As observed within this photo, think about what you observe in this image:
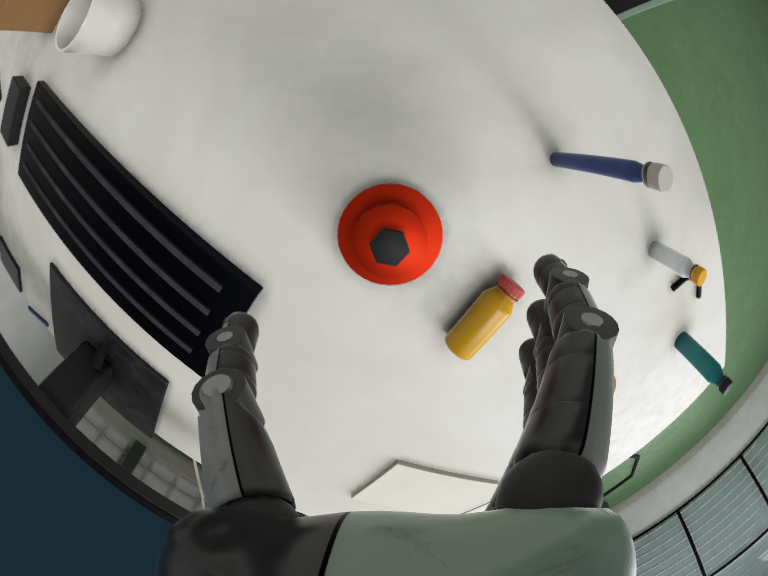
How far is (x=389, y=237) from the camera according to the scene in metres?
0.24

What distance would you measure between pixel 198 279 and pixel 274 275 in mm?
97

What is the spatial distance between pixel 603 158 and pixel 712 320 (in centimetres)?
56.2

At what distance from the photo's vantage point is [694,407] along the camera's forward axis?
1.64 m

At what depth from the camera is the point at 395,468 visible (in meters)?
0.46

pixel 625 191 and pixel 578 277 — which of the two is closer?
pixel 578 277

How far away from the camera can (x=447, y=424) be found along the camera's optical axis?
41.7 centimetres

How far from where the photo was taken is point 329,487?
53.1 cm

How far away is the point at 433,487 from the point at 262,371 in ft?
1.35

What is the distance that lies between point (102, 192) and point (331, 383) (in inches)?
16.53

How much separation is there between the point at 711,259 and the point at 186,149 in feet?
2.60

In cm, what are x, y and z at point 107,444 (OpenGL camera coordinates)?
(-244.7, -138.5, -149.9)

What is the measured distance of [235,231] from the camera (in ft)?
0.96

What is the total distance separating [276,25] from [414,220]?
0.25m

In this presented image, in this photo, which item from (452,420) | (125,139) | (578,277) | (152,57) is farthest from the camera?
(452,420)

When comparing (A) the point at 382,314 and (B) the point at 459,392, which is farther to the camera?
(B) the point at 459,392

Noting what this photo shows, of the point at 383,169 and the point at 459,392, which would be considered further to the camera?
the point at 459,392

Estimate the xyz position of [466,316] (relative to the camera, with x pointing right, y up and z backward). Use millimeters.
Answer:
(88, -31, -306)

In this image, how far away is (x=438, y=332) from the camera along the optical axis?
341mm

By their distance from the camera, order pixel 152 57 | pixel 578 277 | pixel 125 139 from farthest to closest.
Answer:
pixel 125 139
pixel 152 57
pixel 578 277

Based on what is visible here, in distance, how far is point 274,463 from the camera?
6.5 cm

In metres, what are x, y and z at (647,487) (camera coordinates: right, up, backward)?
(4.086, -3.093, -2.452)

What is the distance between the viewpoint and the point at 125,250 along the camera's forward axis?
0.932ft
